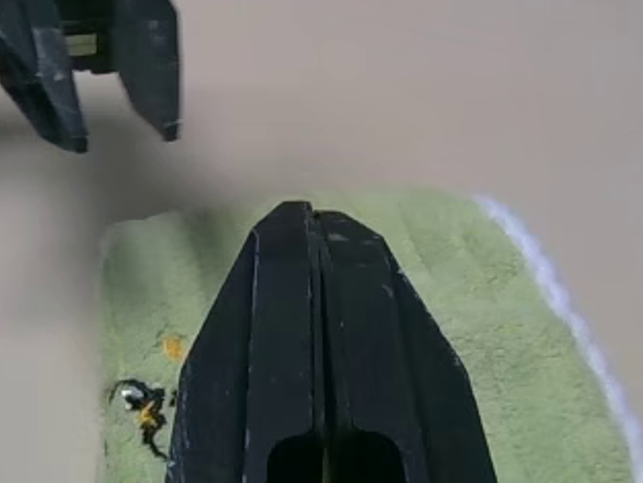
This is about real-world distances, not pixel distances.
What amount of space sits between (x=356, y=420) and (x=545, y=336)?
22.0 cm

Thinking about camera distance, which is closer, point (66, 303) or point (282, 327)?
point (282, 327)

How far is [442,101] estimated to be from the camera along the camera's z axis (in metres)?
0.409

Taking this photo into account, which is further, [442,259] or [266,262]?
[442,259]

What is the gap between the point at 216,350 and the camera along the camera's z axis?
93mm

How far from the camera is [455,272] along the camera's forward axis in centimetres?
30.4

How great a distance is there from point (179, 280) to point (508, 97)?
0.224m

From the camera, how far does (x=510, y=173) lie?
365 mm

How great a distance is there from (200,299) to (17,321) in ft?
0.197

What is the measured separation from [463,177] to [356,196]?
0.053 metres

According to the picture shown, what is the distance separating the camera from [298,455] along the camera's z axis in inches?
3.19

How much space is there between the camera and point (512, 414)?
0.254 meters

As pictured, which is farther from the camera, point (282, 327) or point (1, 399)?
point (1, 399)

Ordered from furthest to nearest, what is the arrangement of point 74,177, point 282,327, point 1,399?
1. point 74,177
2. point 1,399
3. point 282,327

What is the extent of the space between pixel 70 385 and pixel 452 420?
184 millimetres

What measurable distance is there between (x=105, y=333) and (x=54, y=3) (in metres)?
0.105

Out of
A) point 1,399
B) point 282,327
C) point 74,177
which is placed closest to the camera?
point 282,327

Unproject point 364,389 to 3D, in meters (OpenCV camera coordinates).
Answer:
(0.004, 0.015, 0.084)

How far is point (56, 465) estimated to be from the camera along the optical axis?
221 millimetres

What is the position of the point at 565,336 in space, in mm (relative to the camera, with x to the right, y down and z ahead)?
(81, 31, 290)

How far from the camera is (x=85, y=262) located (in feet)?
0.937

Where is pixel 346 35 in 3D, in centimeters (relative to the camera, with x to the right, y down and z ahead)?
(1.3, -11.6, 45.7)

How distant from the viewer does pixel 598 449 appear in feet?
0.834
